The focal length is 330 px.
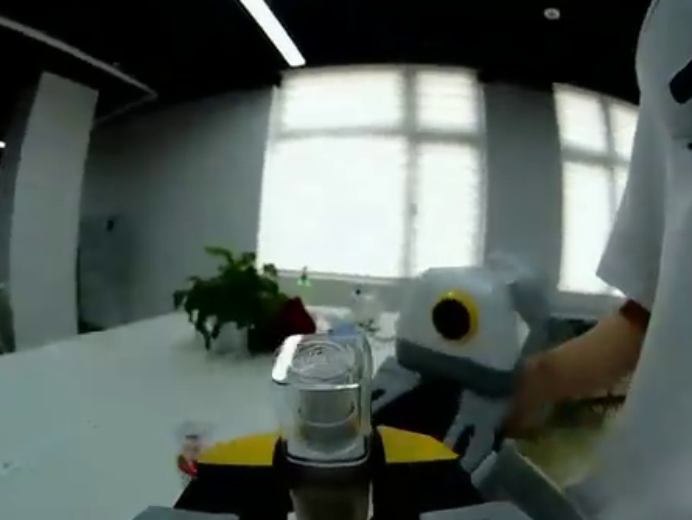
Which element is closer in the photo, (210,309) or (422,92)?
(210,309)

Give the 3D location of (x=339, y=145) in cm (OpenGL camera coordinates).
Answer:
(-4.4, 93.9, -259.5)

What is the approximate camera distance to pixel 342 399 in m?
0.090

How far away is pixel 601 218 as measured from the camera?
7.023 ft

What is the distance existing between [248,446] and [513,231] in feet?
8.505

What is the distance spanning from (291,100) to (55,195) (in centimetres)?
227.4

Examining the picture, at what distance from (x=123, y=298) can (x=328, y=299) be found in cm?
217.9

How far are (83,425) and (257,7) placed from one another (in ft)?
7.123

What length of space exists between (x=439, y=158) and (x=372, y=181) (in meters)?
0.571

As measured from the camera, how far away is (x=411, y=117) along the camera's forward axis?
2.488 metres

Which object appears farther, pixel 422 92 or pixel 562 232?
pixel 422 92

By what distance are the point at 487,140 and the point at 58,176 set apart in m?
3.602

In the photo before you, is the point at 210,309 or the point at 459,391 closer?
the point at 459,391

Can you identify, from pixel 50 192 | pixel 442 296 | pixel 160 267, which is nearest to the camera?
pixel 442 296

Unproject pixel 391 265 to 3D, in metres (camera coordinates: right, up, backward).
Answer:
(0.349, -0.040, -2.536)

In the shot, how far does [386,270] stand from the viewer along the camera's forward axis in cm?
254.4

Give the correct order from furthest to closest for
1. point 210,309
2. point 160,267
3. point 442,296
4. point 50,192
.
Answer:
point 160,267
point 50,192
point 210,309
point 442,296

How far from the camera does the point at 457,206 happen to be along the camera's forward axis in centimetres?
243.5

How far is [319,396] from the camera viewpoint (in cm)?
8.9

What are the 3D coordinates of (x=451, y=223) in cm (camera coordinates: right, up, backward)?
(81.5, 28.7, -244.6)

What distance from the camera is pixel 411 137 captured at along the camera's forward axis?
2.493 metres

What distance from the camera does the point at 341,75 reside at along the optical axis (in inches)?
101.93

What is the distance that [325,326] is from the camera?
128.7 cm
